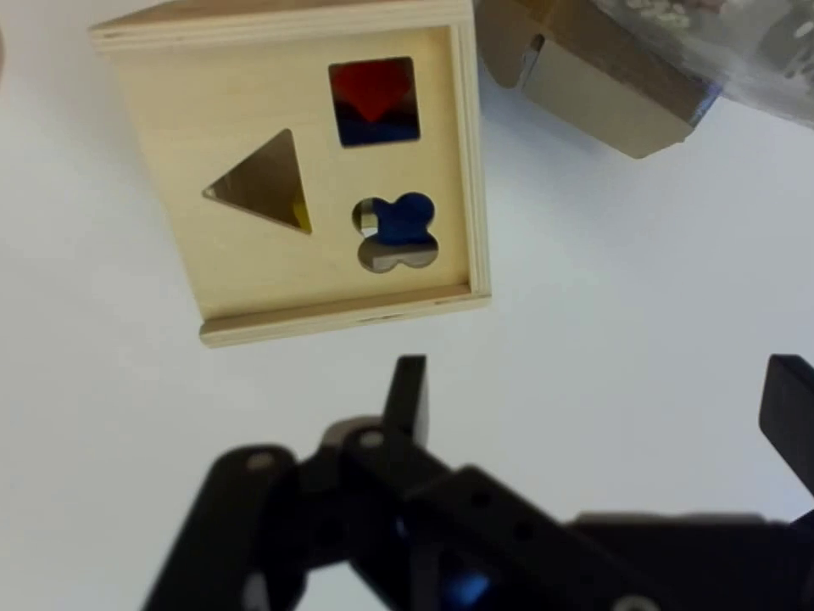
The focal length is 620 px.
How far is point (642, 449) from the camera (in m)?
0.579
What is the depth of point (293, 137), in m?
0.255
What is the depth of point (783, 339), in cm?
53.9
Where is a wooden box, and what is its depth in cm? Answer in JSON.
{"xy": [329, 179], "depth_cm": 26.7}
